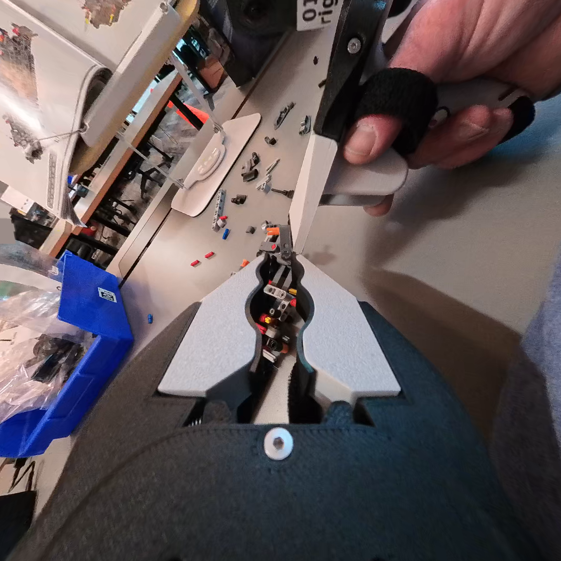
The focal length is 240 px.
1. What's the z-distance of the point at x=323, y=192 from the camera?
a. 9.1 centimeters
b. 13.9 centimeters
b.
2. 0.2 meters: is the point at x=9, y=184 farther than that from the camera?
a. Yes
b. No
a.
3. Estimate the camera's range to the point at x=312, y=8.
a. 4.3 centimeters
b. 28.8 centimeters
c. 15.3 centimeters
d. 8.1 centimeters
c.
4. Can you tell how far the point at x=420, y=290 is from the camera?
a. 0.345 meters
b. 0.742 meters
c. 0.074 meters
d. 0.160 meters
d.
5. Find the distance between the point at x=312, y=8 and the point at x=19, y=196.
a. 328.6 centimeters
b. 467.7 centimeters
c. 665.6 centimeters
b.
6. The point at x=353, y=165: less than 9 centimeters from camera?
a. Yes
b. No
b.
